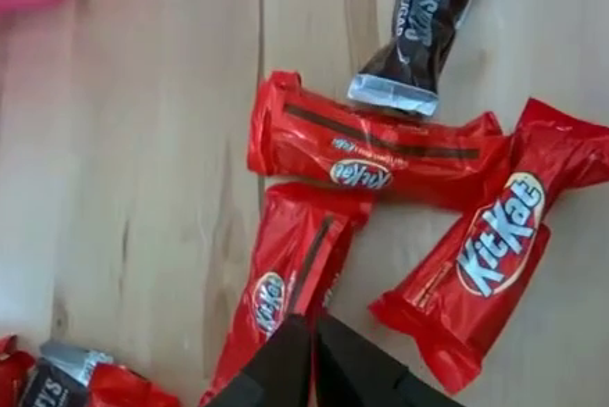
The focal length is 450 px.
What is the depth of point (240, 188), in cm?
16.8
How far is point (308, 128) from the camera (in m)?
0.14
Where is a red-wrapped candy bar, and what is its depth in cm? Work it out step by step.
Pixel: (450, 306)
Edges: (418, 346), (592, 124)
Size in the image = √((592 − 418)² + (346 − 124)²) = 282 px
Actual size ≈ 7.9 cm
Depth = focal length × actual size / size in the image = 450 × 7.9 / 282 = 12.6 cm
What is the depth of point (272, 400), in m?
0.07
